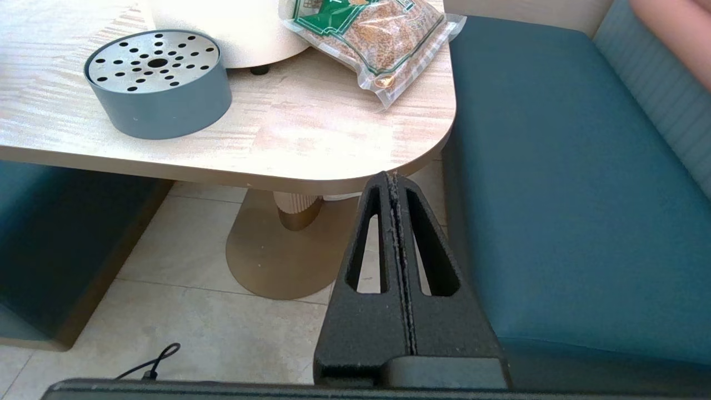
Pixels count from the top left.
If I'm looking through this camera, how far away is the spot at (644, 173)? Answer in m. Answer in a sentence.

In camera coordinates, the spot at (644, 173) has a depth of 0.729 meters.

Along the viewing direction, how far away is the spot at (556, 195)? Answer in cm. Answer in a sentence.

The spot at (556, 195) sits 68.8 centimeters from the camera.

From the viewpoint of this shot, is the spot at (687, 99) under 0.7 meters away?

no

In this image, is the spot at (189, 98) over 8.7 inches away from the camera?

yes

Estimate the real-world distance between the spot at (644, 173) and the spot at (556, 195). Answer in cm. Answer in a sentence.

The actual distance between the spot at (644, 173) and the spot at (556, 195) is close to 21.7 centimeters.

